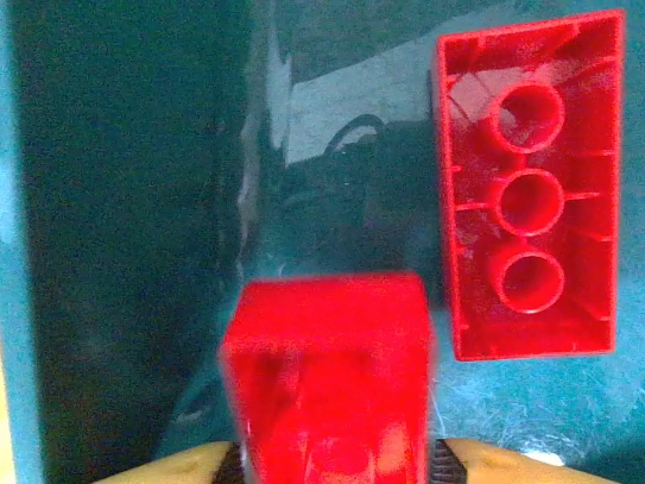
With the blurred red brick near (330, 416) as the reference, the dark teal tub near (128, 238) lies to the left in the picture.
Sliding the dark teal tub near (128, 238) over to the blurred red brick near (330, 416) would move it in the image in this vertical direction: down.
